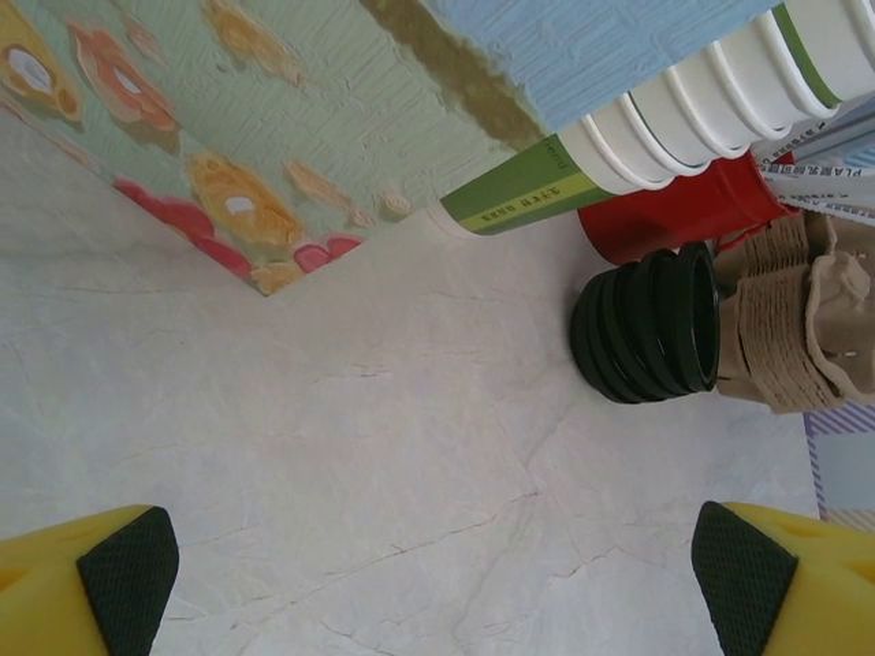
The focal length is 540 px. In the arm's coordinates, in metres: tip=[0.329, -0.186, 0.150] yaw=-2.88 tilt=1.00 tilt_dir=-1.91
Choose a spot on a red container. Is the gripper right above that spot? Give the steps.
Red container: pixel (715, 204)
Where the gripper would land: (185, 518)
Offset right in the picture ≈ 0.261 m
Offset up in the picture ≈ 0.180 m
Picture right, in the arm's axes = (cos(yaw), sin(yaw)) = (cos(-2.88), sin(-2.88)) = (-0.966, -0.259)
Picture up, in the arm's axes = (-sin(yaw), cos(yaw)) = (0.259, -0.966)
Move = offset right × picture right + offset up × picture up = 0.261 × (-0.966, -0.259) + 0.180 × (0.259, -0.966) = (-0.206, -0.241) m
Goal = tip + move = (0.329, -0.186) + (-0.206, -0.241) = (0.123, -0.427) m
Distance to move = √((-0.206)² + (-0.241)²) = 0.317 m
Lined up (within 0.02 m)? 0.317 ≥ 0.02, so no
